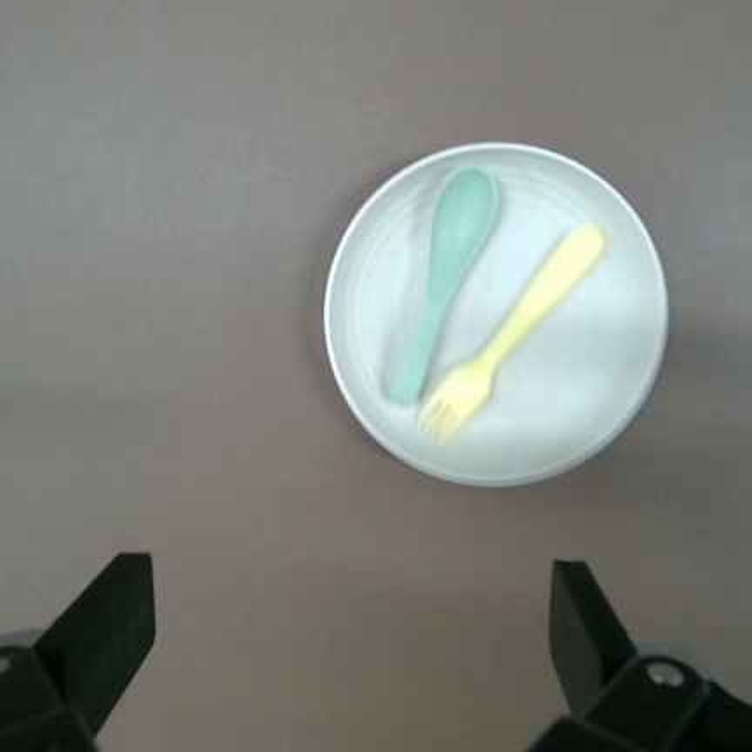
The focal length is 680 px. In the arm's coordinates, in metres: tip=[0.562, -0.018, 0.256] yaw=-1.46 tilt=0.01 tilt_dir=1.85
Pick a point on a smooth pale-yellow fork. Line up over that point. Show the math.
Smooth pale-yellow fork: pixel (462, 394)
Spot straight below the gripper: (381, 406)
Error right in the picture: about 0.049 m
Error up in the picture: about 0.008 m
Picture right, in the arm's axes = (cos(yaw), sin(yaw)) = (cos(-1.46), sin(-1.46)) = (0.111, -0.994)
Picture up, in the arm's axes = (-sin(yaw), cos(yaw)) = (0.994, 0.111)
Move = error right * picture right + error up * picture up = 0.049 * (0.111, -0.994) + 0.008 * (0.994, 0.111) = (0.013, -0.048) m
New position = tip + move = (0.562, -0.018) + (0.013, -0.048) = (0.575, -0.066) m
Distance to move = sqrt(0.013^2 + (-0.048)^2) = 0.050 m
Lined up already (within 0.02 m)? 0.050 >= 0.02, so no
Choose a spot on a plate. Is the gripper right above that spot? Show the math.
Plate: pixel (573, 385)
Spot straight below the gripper: (381, 406)
Error right in the picture: about 0.119 m
Error up in the picture: about 0.010 m
Picture right, in the arm's axes = (cos(yaw), sin(yaw)) = (cos(-1.46), sin(-1.46)) = (0.111, -0.994)
Picture up, in the arm's axes = (-sin(yaw), cos(yaw)) = (0.994, 0.111)
Move = error right * picture right + error up * picture up = 0.119 * (0.111, -0.994) + 0.010 * (0.994, 0.111) = (0.023, -0.117) m
New position = tip + move = (0.562, -0.018) + (0.023, -0.117) = (0.585, -0.135) m
Distance to move = sqrt(0.023^2 + (-0.117)^2) = 0.119 m
Lined up (within 0.02 m)? 0.119 >= 0.02, so no
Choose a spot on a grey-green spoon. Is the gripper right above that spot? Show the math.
Grey-green spoon: pixel (465, 211)
Spot straight below the gripper: (381, 406)
Error right in the picture: about 0.052 m
Error up in the picture: about 0.116 m
Picture right, in the arm's axes = (cos(yaw), sin(yaw)) = (cos(-1.46), sin(-1.46)) = (0.111, -0.994)
Picture up, in the arm's axes = (-sin(yaw), cos(yaw)) = (0.994, 0.111)
Move = error right * picture right + error up * picture up = 0.052 * (0.111, -0.994) + 0.116 * (0.994, 0.111) = (0.121, -0.039) m
New position = tip + move = (0.562, -0.018) + (0.121, -0.039) = (0.683, -0.057) m
Distance to move = sqrt(0.121^2 + (-0.039)^2) = 0.127 m
Lined up (within 0.02 m)? 0.127 >= 0.02, so no
